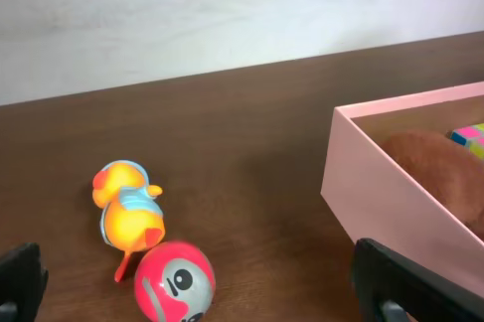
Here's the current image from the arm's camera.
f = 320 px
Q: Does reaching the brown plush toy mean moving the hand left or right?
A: Relative to the gripper, the brown plush toy is on the right.
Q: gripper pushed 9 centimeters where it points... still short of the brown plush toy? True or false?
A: True.
